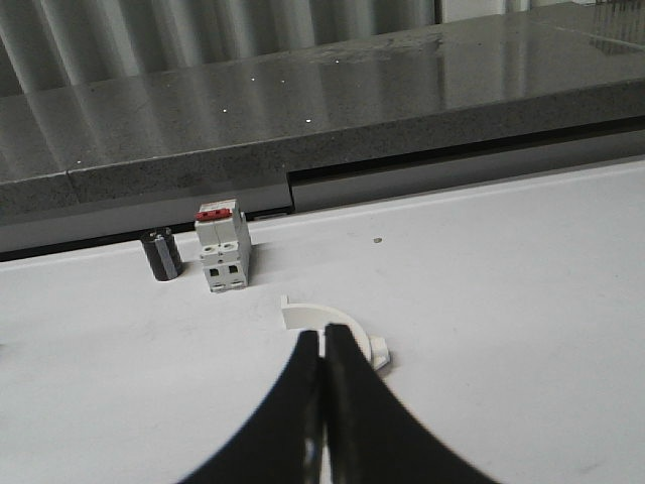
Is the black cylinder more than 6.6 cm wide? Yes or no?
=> No.
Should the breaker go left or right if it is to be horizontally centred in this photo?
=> Right.
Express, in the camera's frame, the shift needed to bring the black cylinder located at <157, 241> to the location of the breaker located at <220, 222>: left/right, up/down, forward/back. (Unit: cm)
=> Right 6.5 cm / up 1.8 cm / back 2.9 cm.
